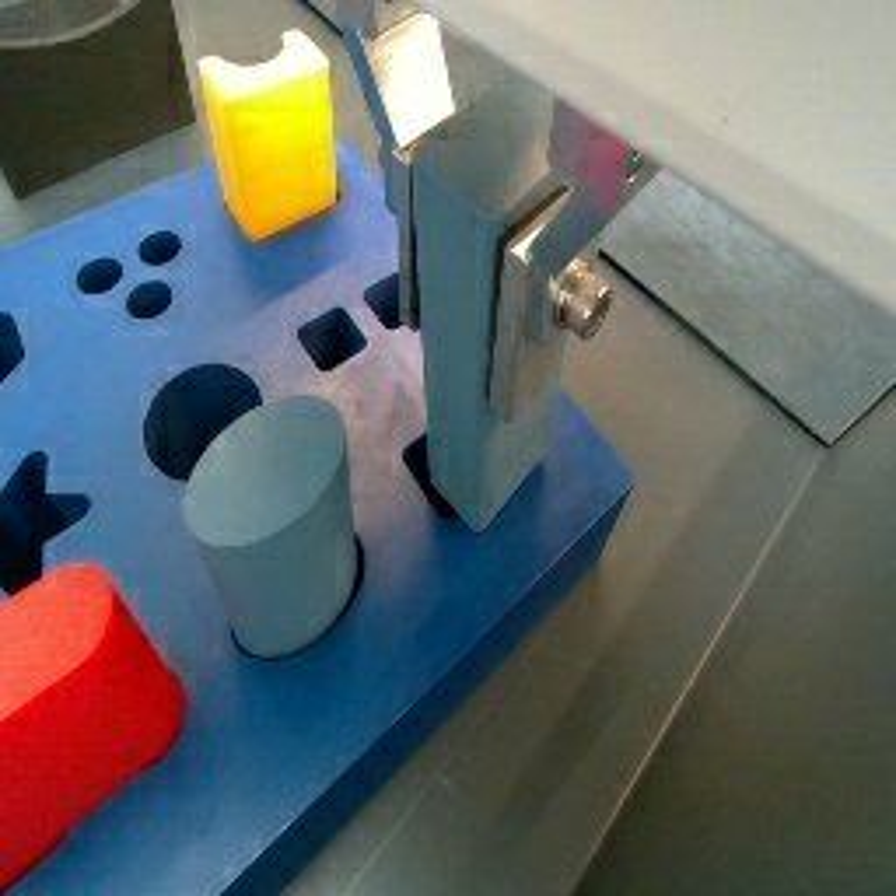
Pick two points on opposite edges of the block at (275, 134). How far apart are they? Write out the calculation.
True size ≈ 5.2 cm
Edge pixels: (214, 148), (330, 123)
Size in the image = √((330 − 214)² + (148 − 123)²) = 119 px
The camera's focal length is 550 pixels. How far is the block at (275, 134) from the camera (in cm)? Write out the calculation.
Distance from the camera = focal length × true size ÷ size in the image = 550 × 5.2 ÷ 119 = 24.0 cm
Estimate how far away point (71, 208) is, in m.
0.333
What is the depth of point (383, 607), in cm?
17.6
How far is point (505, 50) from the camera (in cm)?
7.7
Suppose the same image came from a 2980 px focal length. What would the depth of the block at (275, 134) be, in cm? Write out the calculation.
Distance from the camera = focal length × true size ÷ size in the image = 2980 × 5.2 ÷ 119 = 130.2 cm
